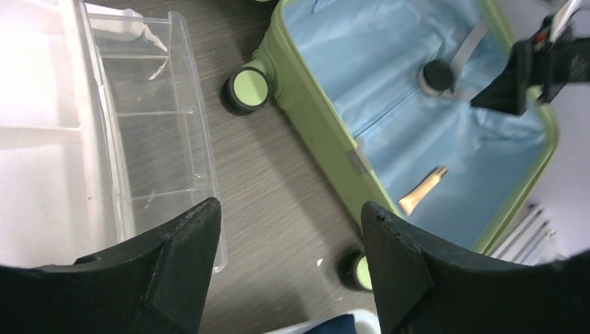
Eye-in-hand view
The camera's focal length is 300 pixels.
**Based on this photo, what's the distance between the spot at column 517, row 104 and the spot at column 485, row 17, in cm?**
Around 21.5 cm

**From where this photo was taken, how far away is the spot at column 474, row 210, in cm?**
Around 48.6 cm

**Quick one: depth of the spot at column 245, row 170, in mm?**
Around 406 mm

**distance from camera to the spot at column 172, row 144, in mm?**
Around 372 mm

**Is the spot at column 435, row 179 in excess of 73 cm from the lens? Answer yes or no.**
No

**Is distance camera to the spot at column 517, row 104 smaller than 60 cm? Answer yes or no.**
Yes

